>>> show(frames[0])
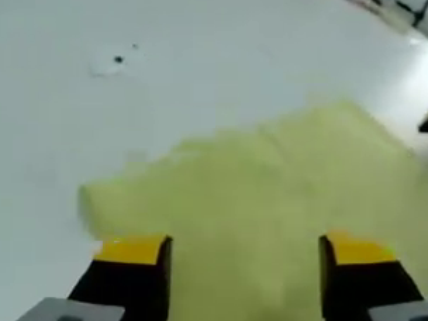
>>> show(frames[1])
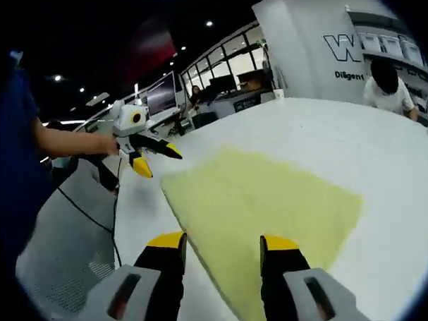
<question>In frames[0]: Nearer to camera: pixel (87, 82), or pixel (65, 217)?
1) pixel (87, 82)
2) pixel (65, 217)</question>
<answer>2</answer>
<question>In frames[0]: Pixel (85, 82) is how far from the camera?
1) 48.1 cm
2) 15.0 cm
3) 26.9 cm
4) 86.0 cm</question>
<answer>3</answer>
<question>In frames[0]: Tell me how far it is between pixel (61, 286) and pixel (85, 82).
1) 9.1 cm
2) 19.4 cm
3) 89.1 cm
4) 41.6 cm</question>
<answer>2</answer>
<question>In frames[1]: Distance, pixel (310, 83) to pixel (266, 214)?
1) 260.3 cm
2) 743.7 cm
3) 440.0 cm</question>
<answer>1</answer>
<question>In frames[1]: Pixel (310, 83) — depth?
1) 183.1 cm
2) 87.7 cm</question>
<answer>1</answer>
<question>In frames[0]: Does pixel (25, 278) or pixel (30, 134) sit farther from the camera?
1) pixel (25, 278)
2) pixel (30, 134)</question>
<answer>2</answer>
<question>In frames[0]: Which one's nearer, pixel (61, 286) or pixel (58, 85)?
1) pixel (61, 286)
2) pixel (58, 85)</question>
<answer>1</answer>
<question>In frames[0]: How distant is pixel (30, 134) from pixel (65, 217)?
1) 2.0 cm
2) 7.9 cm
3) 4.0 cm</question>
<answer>2</answer>
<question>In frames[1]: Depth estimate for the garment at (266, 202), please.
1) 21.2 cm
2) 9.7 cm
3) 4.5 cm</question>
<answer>1</answer>
